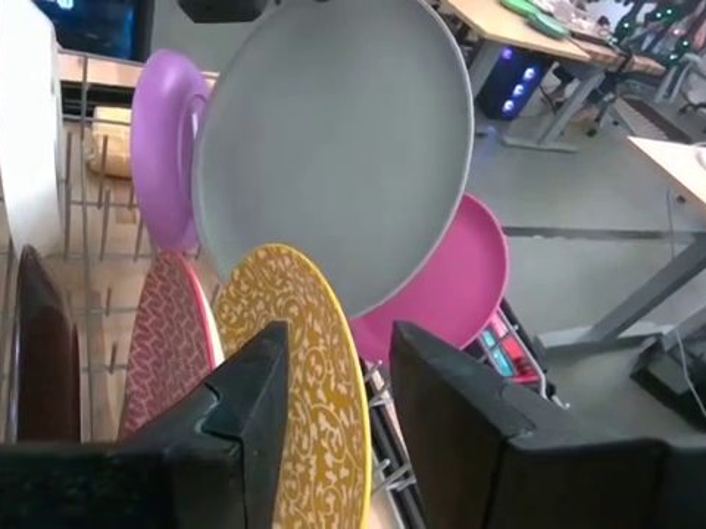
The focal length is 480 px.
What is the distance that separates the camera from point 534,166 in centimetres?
308.8

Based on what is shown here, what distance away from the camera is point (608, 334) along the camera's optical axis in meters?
1.978

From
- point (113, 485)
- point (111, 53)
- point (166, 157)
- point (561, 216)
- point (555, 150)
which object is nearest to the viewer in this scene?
point (113, 485)

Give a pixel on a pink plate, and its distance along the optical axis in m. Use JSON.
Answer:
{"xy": [459, 279], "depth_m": 0.480}

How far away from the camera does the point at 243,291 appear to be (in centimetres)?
33.3

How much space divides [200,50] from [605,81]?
2374mm

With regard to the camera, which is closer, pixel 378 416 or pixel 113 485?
pixel 113 485

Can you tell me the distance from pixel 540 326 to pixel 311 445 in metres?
1.944

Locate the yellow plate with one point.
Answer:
(297, 368)

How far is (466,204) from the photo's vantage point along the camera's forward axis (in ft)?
1.618

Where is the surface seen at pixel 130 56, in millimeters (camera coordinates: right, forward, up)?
(-939, 1923, 876)

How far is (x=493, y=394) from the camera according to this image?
0.073 m

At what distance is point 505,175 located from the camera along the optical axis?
2.870m

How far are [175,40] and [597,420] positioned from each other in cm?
270.8

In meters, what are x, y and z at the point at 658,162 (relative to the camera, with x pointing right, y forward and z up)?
(0.902, 1.501, 0.304)

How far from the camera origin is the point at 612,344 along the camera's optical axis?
2069 millimetres

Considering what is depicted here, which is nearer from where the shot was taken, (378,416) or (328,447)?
(328,447)

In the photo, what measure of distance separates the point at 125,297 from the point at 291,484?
0.294 meters

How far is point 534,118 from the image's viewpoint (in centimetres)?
359.6
